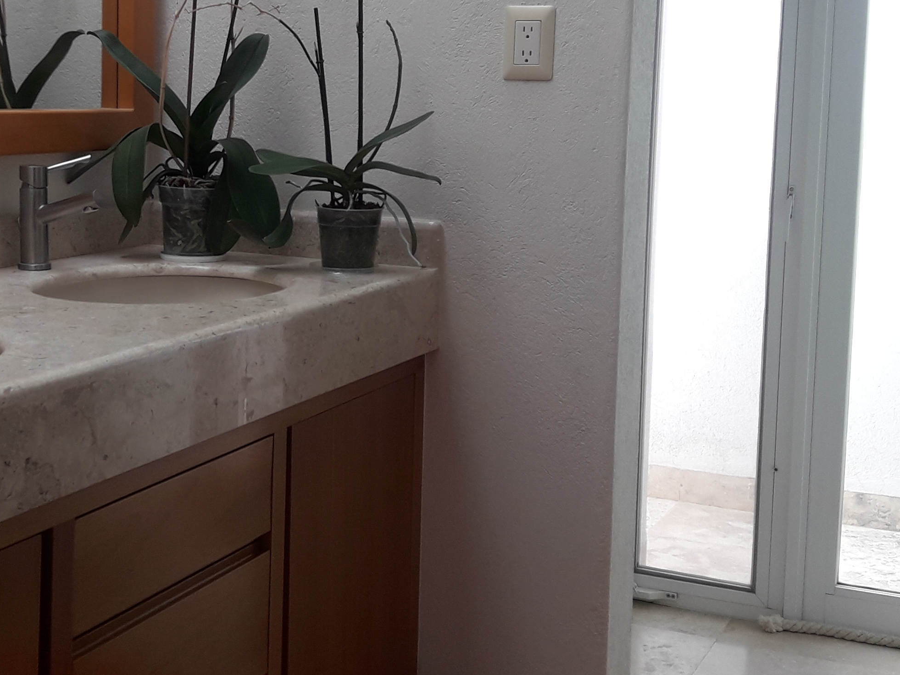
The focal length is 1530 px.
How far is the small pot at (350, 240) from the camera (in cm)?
253.2
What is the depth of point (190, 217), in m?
2.58
